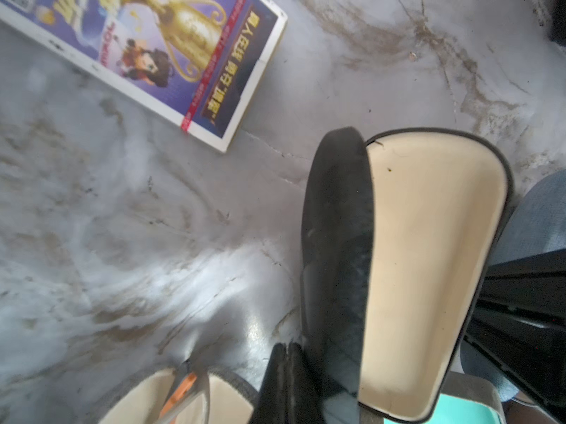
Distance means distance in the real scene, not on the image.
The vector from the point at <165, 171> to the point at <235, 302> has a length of 7 cm.
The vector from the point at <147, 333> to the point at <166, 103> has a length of 10 cm.
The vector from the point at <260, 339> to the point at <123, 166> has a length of 11 cm.
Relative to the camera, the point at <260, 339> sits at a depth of 14 cm.
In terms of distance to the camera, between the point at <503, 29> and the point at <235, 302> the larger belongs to the point at <503, 29>.
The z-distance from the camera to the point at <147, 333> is 12 cm.
